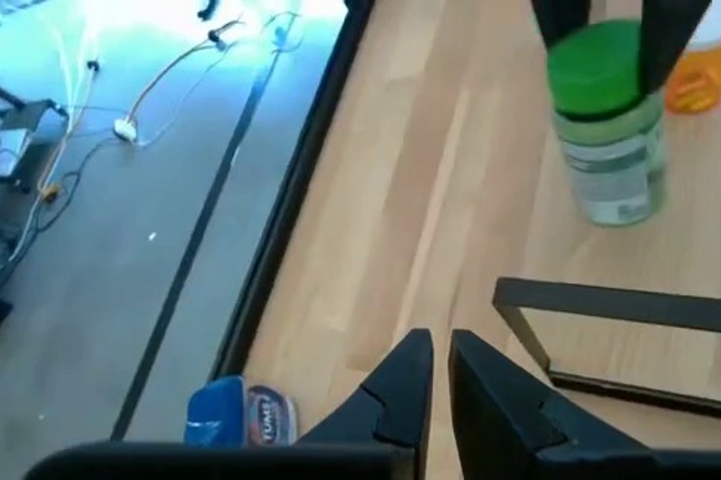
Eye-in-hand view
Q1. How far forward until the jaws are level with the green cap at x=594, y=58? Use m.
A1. 0.120 m

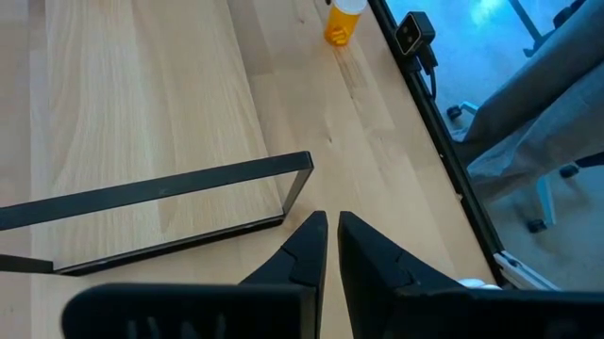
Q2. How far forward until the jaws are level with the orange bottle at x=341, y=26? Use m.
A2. 0.373 m

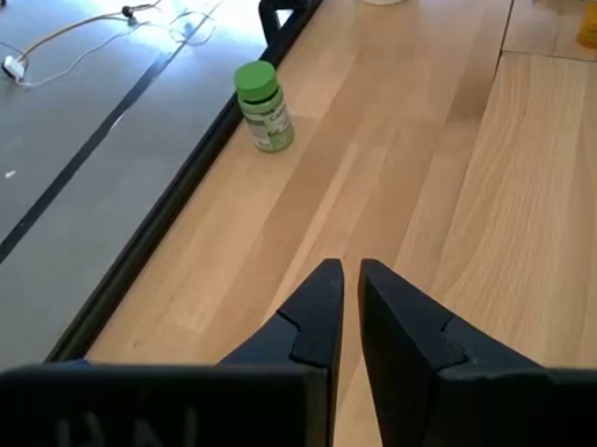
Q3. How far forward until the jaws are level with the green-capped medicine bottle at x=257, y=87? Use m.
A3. 0.363 m

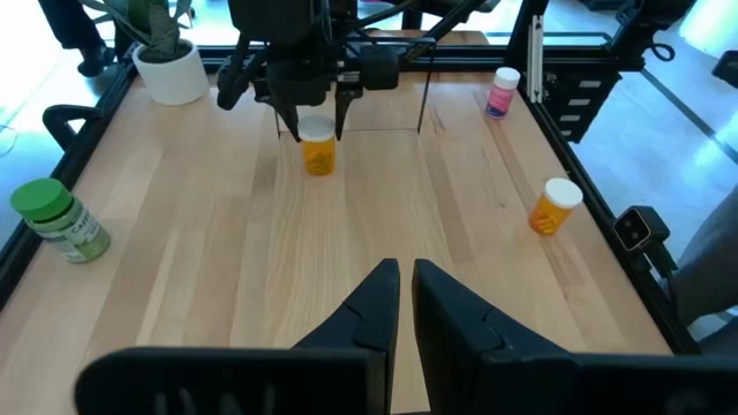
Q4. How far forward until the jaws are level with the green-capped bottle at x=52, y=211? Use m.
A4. 0.255 m

